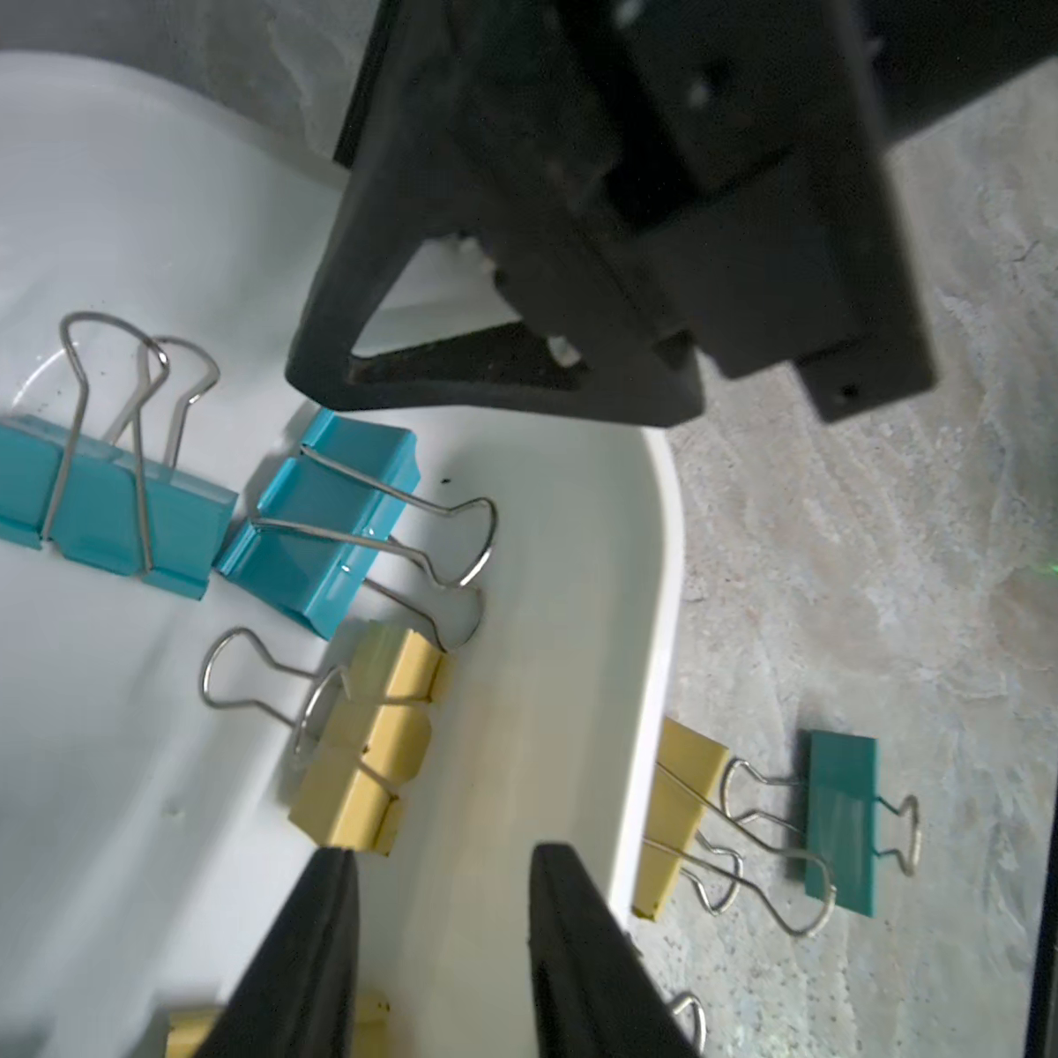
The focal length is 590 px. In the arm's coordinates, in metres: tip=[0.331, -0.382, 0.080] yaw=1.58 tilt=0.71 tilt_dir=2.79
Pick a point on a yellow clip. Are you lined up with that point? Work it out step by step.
Yellow clip: at (369, 744)
Spot straight below the gripper: (380, 800)
Gap right in the picture ≈ -0.004 m
Gap up in the picture ≈ 0.013 m
Picture right, in the arm's axes = (cos(yaw), sin(yaw)) = (cos(1.58), sin(1.58)) = (-0.009, 1.000)
Picture up, in the arm's axes = (-sin(yaw), cos(yaw)) = (-1.000, -0.009)
Move = gap right · picture right + gap up · picture up = -0.004 · (-0.009, 1.000) + 0.013 · (-1.000, -0.009) = (-0.013, -0.004) m
Target = tip + move = (0.331, -0.382) + (-0.013, -0.004) = (0.318, -0.386) m
Distance to move = √((-0.013)² + (-0.004)²) = 0.014 m
Lined up (within 0.02 m)? 0.014 < 0.02, so yes
